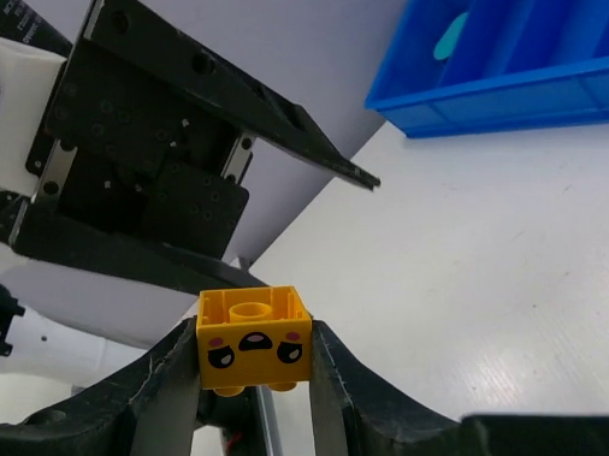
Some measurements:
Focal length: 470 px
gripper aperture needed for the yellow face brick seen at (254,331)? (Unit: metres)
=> 0.031 metres or so.
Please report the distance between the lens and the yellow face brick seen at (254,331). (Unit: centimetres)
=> About 13.0 centimetres from the camera.
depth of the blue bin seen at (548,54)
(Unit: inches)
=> 19.4 inches from the camera.
